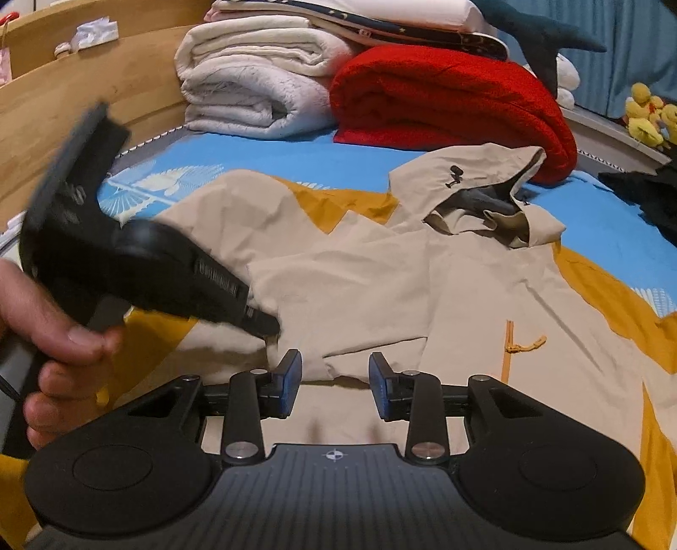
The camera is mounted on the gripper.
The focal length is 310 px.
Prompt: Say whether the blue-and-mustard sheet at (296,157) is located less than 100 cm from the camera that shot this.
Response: Yes.

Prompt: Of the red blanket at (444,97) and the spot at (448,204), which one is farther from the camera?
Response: The red blanket at (444,97).

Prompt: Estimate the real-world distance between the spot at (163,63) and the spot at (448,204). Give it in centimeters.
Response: 105.5 cm.

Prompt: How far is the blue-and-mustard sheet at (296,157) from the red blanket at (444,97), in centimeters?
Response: 34.2 cm.

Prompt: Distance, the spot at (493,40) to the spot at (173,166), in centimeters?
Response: 83.0 cm.

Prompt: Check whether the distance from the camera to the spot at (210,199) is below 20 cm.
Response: No.

